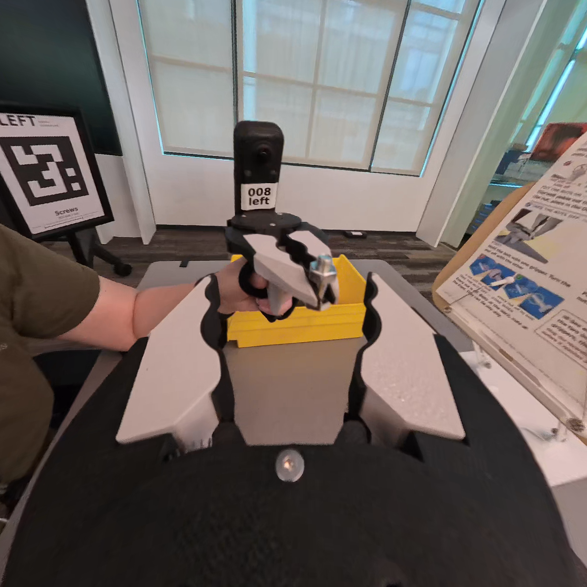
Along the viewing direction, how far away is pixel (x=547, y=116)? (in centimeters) Approximately 309 cm.
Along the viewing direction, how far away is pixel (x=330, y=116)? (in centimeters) Approximately 257 cm.
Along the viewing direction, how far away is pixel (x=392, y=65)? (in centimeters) Approximately 245 cm.
